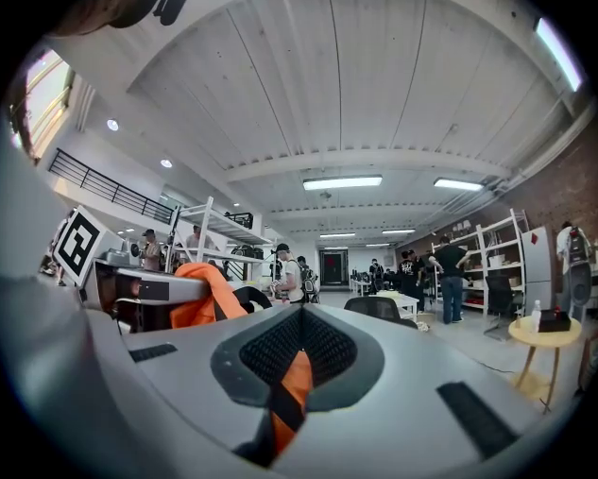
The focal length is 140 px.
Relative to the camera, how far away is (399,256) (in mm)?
5120

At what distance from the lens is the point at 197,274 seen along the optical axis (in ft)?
0.485

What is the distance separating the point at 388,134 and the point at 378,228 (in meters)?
3.851

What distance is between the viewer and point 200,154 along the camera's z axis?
1.759 meters

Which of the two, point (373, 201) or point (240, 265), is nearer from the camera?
point (373, 201)

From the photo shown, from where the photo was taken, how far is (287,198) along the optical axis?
3415 mm

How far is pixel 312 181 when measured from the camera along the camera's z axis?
206.7 centimetres

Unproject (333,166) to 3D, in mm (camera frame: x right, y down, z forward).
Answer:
(597, -1244, 2236)

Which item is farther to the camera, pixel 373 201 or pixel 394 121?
pixel 373 201

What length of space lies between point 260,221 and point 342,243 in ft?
10.875

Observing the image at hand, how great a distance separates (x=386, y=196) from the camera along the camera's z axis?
3.082 m

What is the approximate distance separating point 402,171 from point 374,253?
4.108m

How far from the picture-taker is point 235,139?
1661 mm

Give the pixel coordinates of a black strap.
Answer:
(290, 395)

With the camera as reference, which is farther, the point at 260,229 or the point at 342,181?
the point at 260,229

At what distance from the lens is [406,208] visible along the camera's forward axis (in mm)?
3349

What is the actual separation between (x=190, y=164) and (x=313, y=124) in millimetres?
1853

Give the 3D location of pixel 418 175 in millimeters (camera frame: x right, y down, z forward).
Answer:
(2323, -1232, 2120)
